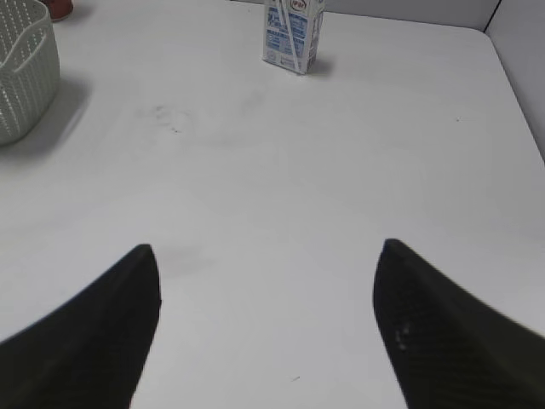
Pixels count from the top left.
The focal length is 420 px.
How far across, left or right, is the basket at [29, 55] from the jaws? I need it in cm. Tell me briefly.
22.5 centimeters to the left.
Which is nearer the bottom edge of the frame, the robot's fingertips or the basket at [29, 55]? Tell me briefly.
The robot's fingertips are nearer the bottom of the frame than the basket at [29, 55].
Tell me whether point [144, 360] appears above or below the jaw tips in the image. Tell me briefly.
In the image, point [144, 360] is below the jaw tips.
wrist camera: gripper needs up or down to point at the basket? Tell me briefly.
Looks like up.
